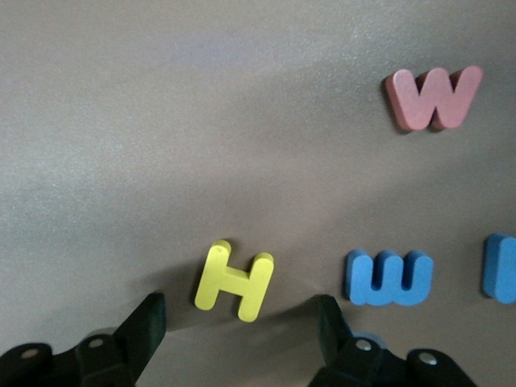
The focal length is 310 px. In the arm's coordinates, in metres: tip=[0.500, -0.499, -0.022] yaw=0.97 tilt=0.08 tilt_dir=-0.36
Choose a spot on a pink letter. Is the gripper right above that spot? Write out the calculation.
Pink letter: pixel (447, 96)
Going straight down, the gripper lands at: (240, 315)
Gap right in the picture ≈ 0.087 m
Gap up in the picture ≈ 0.106 m
Picture right, in the arm's axes = (cos(yaw), sin(yaw)) = (cos(0.97), sin(0.97)) = (0.565, 0.825)
Picture up, in the arm's axes = (-sin(yaw), cos(yaw)) = (-0.825, 0.565)
Move = gap right × picture right + gap up × picture up = 0.087 × (0.565, 0.825) + 0.106 × (-0.825, 0.565) = (-0.038, 0.132) m
Goal = tip + move = (0.500, -0.499) + (-0.038, 0.132) = (0.462, -0.367) m
Distance to move = √((-0.038)² + 0.132²) = 0.137 m
Lined up (within 0.02 m)? 0.137 ≥ 0.02, so no
